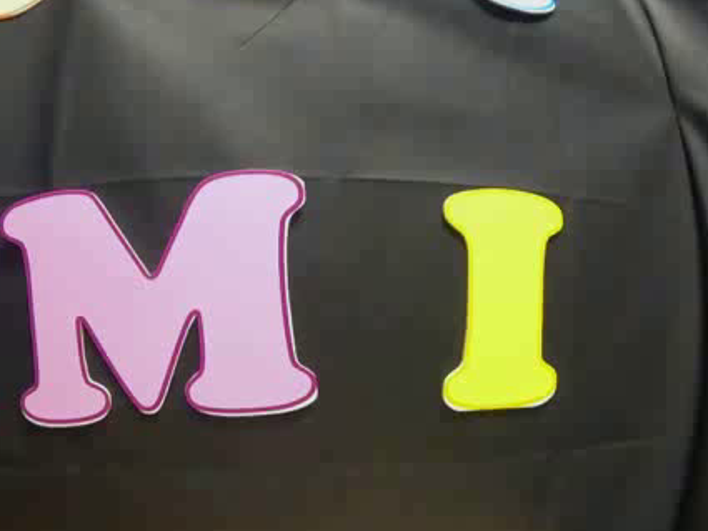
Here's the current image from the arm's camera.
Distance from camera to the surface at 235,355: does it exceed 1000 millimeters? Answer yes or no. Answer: no
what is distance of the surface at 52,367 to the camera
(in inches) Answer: 20.9 inches
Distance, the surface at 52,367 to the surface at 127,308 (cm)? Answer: 12.1 centimeters
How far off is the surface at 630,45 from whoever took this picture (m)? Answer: 0.731 meters
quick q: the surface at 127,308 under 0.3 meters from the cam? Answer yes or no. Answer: no
